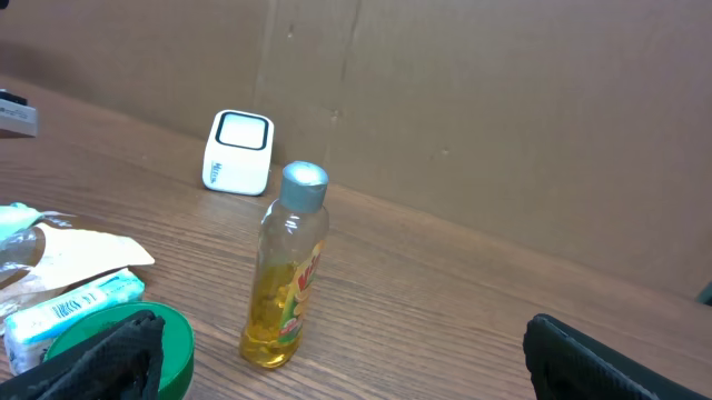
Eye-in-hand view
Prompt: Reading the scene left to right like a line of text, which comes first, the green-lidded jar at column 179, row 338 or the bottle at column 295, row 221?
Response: the green-lidded jar

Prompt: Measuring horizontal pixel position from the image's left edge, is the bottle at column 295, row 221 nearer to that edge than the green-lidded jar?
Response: no

